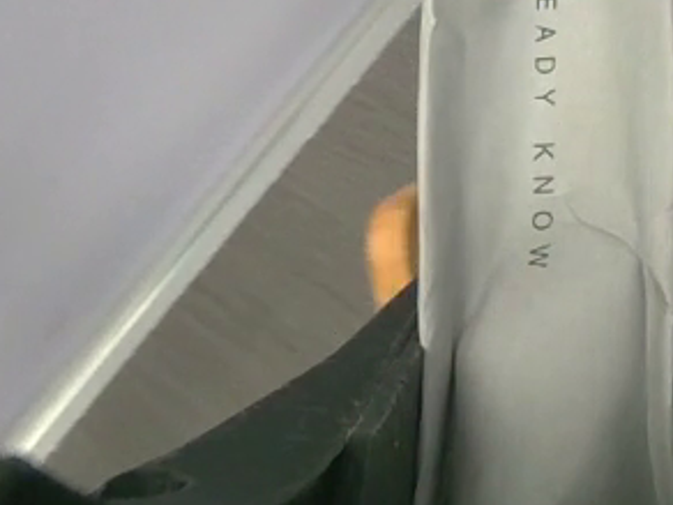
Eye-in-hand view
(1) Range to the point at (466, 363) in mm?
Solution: 113 mm
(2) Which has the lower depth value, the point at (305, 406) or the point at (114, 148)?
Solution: the point at (305, 406)
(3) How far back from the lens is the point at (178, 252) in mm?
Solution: 677 mm
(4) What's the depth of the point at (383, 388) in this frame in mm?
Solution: 102 mm
